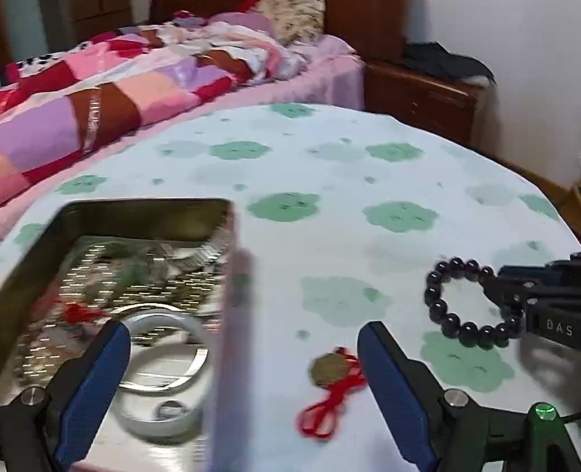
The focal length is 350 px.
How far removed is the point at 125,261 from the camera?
22.8 cm

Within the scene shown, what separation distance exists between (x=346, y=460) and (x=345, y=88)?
1407 millimetres

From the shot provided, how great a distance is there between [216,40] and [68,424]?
4.752 feet

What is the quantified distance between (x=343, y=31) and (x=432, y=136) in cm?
133.5

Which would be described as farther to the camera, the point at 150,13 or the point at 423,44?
the point at 150,13

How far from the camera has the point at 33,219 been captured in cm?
28.6

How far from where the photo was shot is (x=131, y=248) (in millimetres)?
245

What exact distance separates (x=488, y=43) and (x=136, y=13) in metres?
3.085

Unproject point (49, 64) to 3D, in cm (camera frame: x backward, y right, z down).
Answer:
(-142.0, -130.8, -97.7)

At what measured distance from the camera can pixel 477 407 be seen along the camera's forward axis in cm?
7.0

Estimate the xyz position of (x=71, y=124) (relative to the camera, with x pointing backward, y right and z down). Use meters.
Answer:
(-0.680, -0.514, -0.270)

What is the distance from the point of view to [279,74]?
3.794ft

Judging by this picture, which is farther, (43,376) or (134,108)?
(134,108)

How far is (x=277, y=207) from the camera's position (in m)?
0.317

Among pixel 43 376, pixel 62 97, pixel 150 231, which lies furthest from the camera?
pixel 62 97

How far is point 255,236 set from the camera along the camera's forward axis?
288mm

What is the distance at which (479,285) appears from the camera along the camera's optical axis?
24.3 cm

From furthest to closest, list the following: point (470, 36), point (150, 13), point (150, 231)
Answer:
point (150, 13) > point (470, 36) > point (150, 231)

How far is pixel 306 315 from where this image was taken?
0.747ft

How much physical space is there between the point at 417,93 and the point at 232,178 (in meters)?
1.248

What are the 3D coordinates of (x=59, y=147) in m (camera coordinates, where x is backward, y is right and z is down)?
(-0.655, -0.529, -0.207)

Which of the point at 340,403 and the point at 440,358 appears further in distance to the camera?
the point at 440,358

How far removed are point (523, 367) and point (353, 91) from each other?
1396 millimetres
